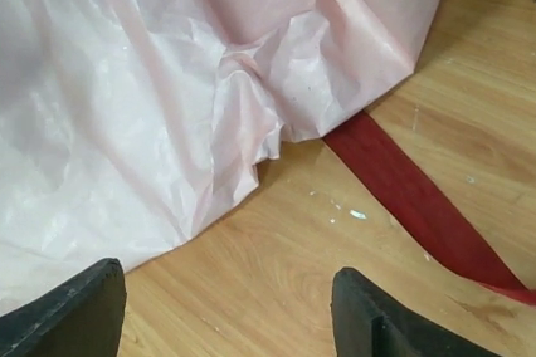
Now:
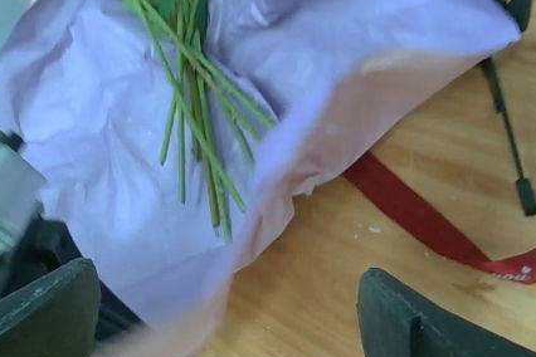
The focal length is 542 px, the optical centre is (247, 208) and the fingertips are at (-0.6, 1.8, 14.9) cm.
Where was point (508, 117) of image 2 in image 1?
out of view
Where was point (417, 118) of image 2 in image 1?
[427, 55]
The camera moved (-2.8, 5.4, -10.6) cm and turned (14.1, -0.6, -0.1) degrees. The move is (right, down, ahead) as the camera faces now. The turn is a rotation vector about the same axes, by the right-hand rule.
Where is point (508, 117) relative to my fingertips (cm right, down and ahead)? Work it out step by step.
Same point in image 1: out of view, so can't triangulate
Depth by eye ≈ 31.5 cm
Right of the camera = (x − centre x) × depth / focal length = (508 − 247) × 31.5 / 542 = 15.2 cm
Down from the camera = (y − centre y) × depth / focal length = (117 − 208) × 31.5 / 542 = -5.3 cm
Offset = (right, down, depth) − fingertips = (15.2, -5.3, 31.5) − (-0.6, 1.8, 14.9) = (15.8, -7.1, 16.6) cm
Is that point where the fingertips would close? no
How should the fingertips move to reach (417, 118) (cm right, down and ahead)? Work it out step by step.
Same point in image 1: (427, 55)
Lens distortion: small
With the camera's turn undone = (427, 55) rotated by (-14.1, 0.6, 0.1) degrees = (427, 192)
Parallax in y = 192 − 118 = 74 px
Pixels from centre = 192 − 208 = -16 px
Depth = (focal length × move down − pixels from centre × move ahead) / parallax = (542 × 5.4 − (-16) × (-10.6)) / 74 = (2926.8 − 169.6) / 74 = 2757.2 / 74 = 37.3 cm
Right of the camera = (x − centre x) × depth / focal length = (417 − 247) × 37.3 / 542 = 11.7 cm
Down from the camera = (y − centre y) × depth / focal length = (118 − 208) × 37.3 / 542 = -6.2 cm
Offset = (right, down, depth) − fingertips = (11.7, -6.2, 37.3) − (-0.6, 1.8, 14.9) = (12.3, -8.0, 22.4) cm
Is that point where the fingertips would close? no
